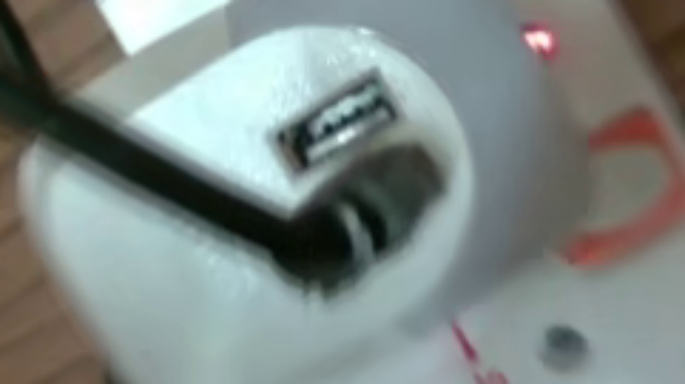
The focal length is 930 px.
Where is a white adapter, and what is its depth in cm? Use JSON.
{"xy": [359, 66], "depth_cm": 10.1}
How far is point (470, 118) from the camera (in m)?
0.099
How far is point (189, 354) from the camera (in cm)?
11.8
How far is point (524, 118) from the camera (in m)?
0.101
